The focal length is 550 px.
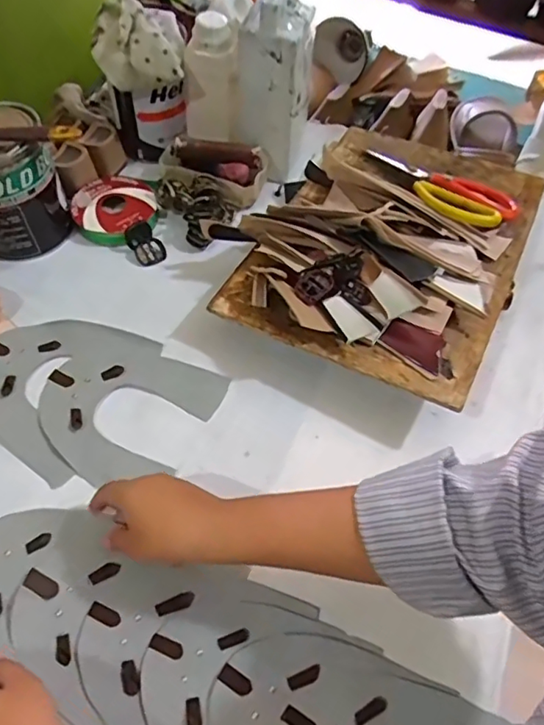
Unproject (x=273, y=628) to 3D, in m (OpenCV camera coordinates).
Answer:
(0.001, 0.209, 0.432)

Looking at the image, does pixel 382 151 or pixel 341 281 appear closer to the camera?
pixel 341 281

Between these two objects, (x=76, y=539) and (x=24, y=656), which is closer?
(x=24, y=656)

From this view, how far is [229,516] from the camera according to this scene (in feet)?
1.264

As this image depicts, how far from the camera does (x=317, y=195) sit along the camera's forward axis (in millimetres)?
653

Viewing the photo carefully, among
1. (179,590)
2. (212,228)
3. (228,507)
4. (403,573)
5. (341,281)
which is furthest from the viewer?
(212,228)

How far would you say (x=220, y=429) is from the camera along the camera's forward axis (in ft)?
1.724

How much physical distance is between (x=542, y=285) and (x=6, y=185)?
588 mm

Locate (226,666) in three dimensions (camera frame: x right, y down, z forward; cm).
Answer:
(-3.4, 22.9, 41.5)

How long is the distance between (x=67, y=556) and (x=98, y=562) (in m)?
0.027

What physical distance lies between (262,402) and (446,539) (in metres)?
0.250

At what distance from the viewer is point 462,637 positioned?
432mm

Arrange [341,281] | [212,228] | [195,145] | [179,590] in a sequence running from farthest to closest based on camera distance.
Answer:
[195,145], [212,228], [341,281], [179,590]

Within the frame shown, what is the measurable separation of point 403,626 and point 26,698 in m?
0.276

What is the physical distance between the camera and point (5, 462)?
499 millimetres

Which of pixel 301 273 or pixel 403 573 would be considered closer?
pixel 403 573

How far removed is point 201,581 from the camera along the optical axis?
1.457 feet

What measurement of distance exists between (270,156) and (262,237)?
0.581 ft

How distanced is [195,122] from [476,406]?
47.2 cm

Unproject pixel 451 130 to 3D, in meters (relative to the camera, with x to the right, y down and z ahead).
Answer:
(0.316, -0.409, 0.970)

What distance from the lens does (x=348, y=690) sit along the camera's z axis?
1.352 ft

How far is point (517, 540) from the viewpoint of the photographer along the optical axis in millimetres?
319

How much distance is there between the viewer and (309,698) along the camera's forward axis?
0.407 m
